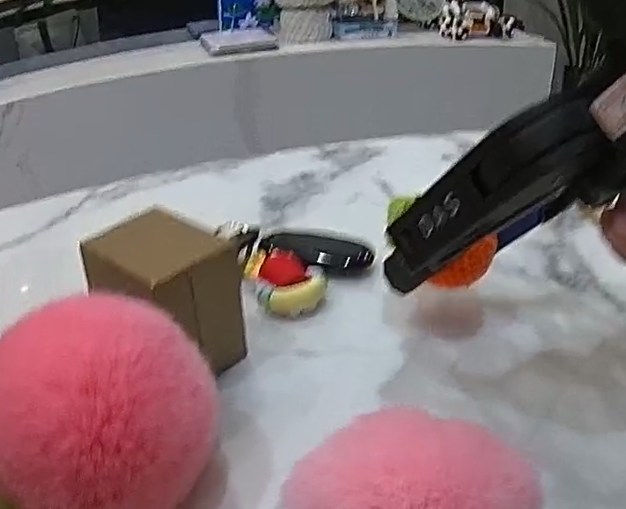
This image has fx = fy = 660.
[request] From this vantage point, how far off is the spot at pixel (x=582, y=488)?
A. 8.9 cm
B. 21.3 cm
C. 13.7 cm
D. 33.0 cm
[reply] B
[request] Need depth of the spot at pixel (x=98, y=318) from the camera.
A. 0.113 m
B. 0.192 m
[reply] B
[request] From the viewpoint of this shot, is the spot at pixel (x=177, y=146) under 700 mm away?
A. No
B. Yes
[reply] A
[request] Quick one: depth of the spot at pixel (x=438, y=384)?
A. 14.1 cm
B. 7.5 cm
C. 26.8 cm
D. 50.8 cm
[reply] C
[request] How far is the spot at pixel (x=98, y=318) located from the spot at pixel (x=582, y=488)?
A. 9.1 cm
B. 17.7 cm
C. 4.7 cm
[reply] B
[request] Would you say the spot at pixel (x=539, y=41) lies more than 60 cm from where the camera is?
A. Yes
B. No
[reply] A
